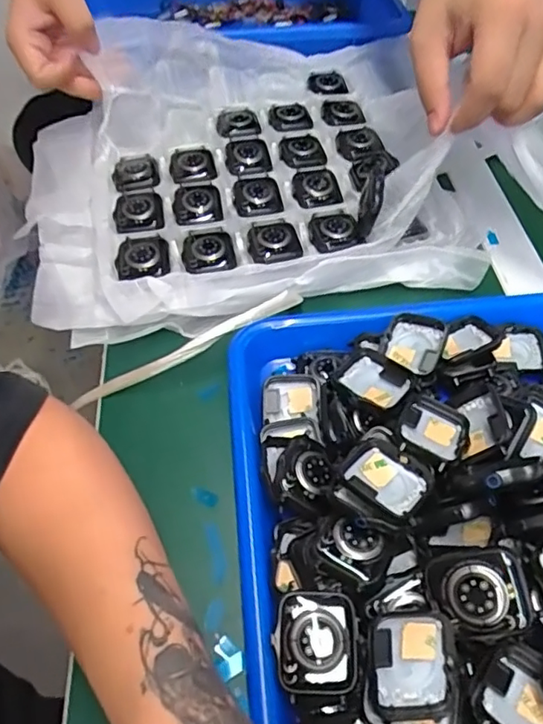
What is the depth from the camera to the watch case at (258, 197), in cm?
46.9
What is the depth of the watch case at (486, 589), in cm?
25.4
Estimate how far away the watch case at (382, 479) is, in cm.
29.7
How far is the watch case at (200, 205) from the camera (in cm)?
46.9
